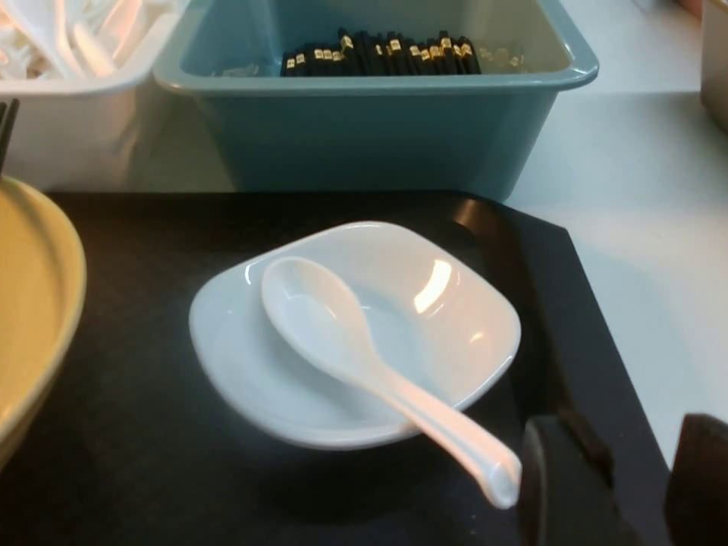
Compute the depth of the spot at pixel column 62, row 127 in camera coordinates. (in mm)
Approx. 364 mm
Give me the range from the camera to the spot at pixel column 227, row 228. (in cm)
Approx. 38.5 cm
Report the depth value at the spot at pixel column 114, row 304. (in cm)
Approx. 33.7 cm
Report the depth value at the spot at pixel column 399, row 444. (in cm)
Approx. 26.9 cm
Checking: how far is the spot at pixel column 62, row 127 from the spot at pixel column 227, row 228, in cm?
Approx. 9.9 cm
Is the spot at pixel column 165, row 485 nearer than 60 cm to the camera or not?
Yes
